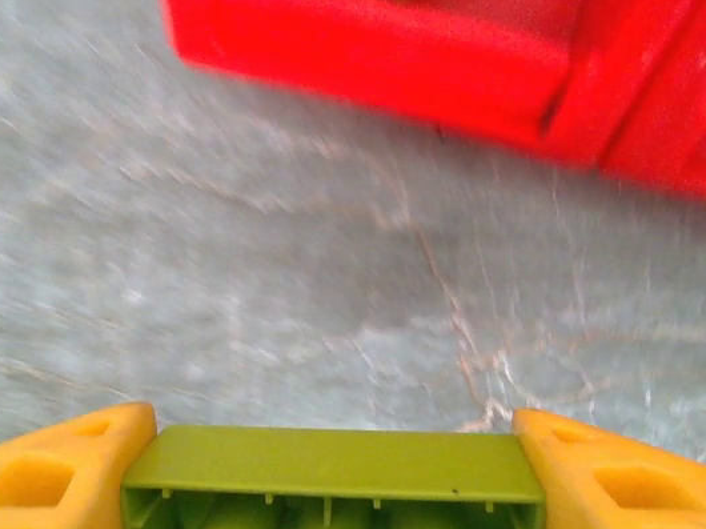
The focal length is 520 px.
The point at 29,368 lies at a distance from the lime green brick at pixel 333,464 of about 15.4 centimetres.
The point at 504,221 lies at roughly 16.4 centimetres from the camera.
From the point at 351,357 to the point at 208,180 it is 7.6 centimetres.
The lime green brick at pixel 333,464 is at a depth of 7.5 centimetres.
